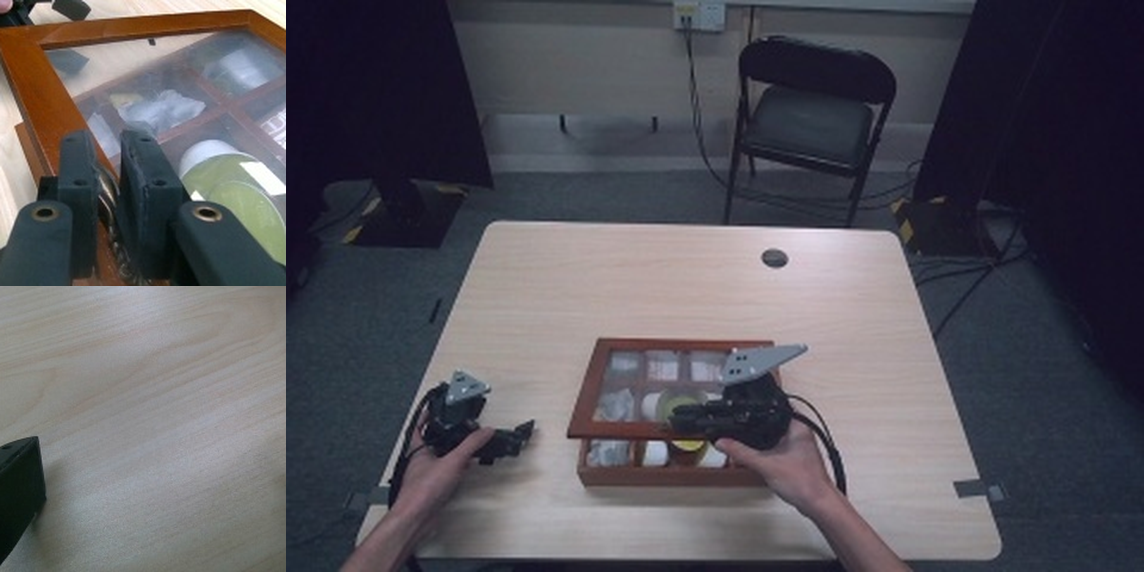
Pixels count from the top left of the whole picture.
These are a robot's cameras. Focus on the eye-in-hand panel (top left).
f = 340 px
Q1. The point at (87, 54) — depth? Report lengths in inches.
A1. 8.9 in.

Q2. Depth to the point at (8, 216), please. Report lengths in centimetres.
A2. 24.9 cm.

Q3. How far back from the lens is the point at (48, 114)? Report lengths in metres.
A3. 0.169 m.

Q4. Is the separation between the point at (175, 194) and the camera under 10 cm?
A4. Yep.

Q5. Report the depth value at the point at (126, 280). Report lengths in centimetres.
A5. 9.2 cm.

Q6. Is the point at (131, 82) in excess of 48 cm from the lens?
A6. Nope.

